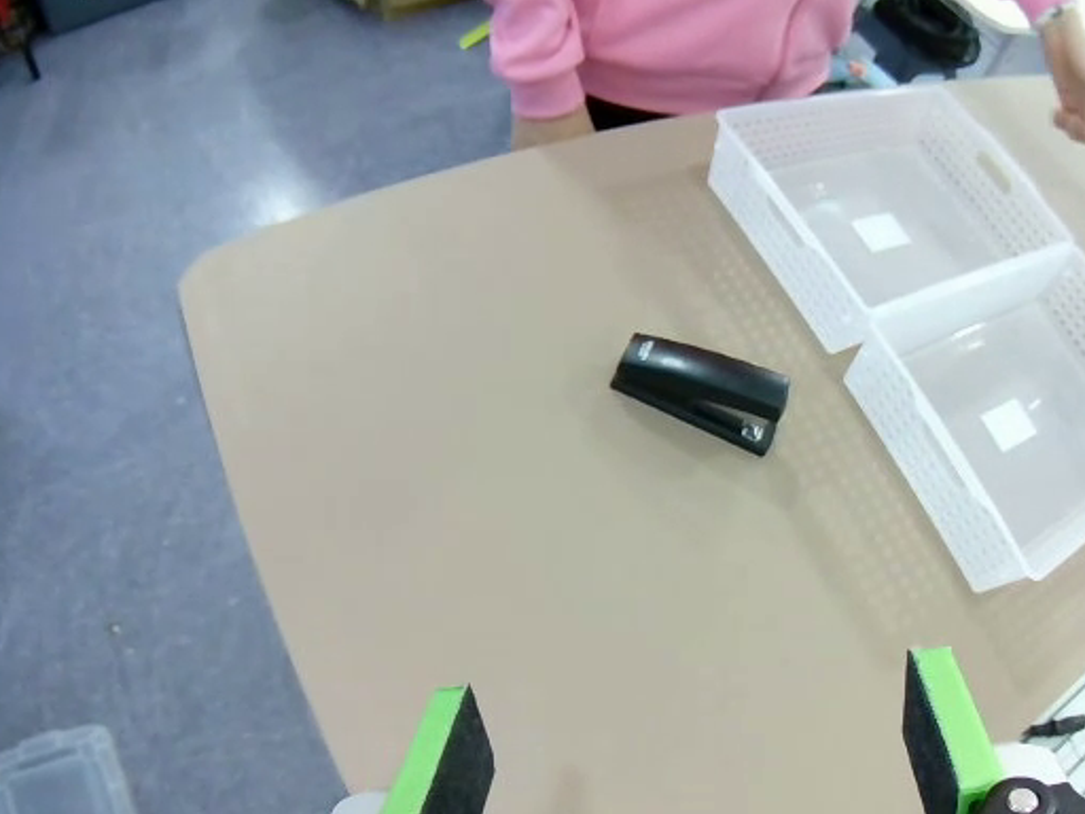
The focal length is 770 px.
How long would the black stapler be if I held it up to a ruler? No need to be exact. Maybe 11 centimetres.
